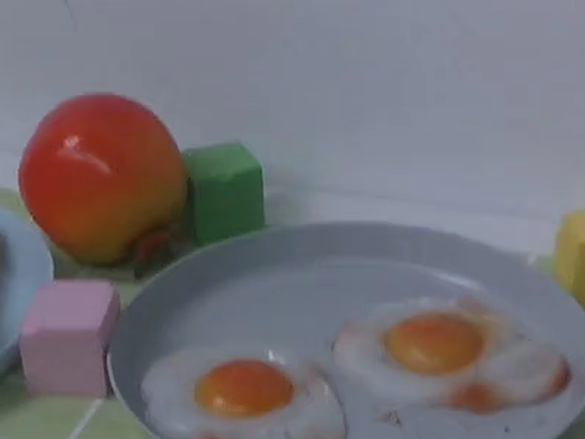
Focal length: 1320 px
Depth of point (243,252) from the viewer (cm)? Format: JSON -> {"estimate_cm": 58.8}
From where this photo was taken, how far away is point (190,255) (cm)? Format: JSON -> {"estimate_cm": 57.7}
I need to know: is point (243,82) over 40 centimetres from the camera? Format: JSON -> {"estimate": true}
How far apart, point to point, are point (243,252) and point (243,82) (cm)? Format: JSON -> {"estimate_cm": 10.4}
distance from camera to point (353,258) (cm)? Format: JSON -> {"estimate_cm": 59.7}
